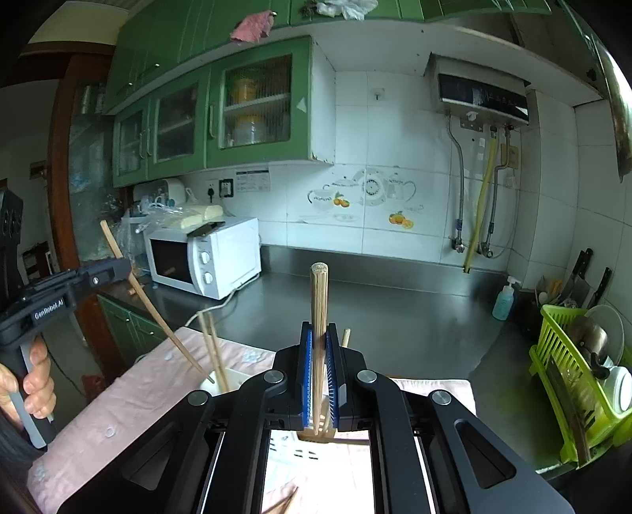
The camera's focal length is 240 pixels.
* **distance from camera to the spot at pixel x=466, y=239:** 823 millimeters.
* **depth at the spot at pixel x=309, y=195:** 963 millimeters.
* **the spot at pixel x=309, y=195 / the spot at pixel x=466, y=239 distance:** 661 millimeters.
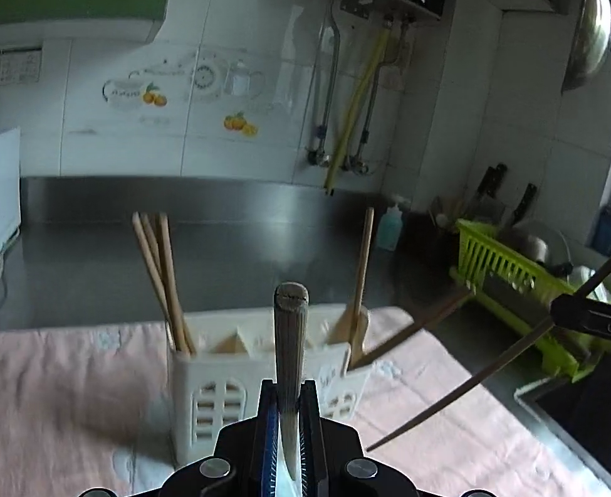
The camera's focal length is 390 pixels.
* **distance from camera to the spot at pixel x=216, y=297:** 658 millimeters.
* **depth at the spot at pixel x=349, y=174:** 1205 millimeters.
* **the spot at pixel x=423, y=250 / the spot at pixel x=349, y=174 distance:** 329 millimeters.
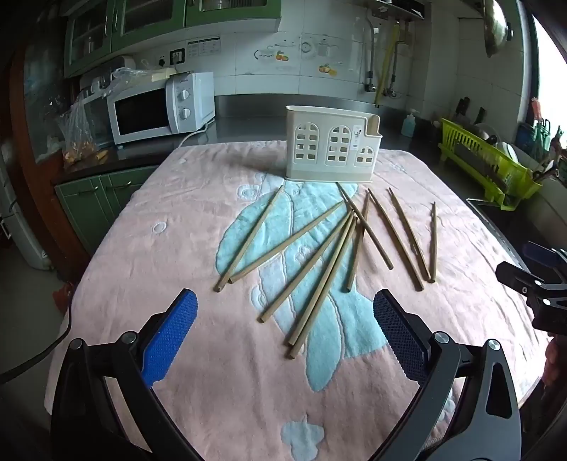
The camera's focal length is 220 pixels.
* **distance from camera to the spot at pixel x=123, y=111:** 625 millimeters.
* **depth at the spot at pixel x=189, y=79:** 598 millimeters.
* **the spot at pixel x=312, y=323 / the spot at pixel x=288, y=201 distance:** 220 millimeters.
